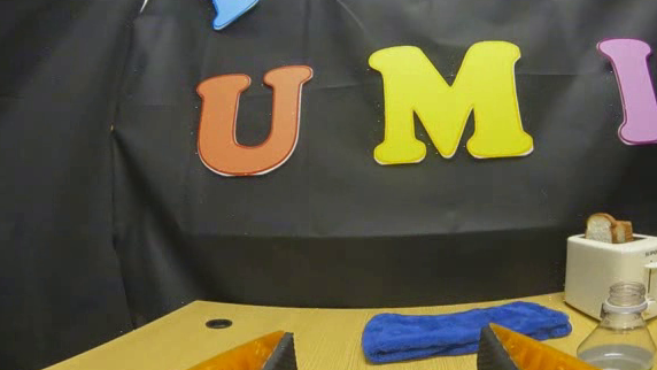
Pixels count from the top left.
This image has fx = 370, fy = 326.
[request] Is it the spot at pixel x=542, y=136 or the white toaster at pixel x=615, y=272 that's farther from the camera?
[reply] The spot at pixel x=542, y=136
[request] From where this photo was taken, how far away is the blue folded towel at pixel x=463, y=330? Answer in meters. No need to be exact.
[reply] 0.47 meters
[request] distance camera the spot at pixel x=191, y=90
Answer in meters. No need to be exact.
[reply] 0.88 meters
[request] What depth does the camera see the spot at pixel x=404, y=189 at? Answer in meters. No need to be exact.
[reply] 0.71 meters
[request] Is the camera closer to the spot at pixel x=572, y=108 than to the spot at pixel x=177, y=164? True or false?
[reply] True
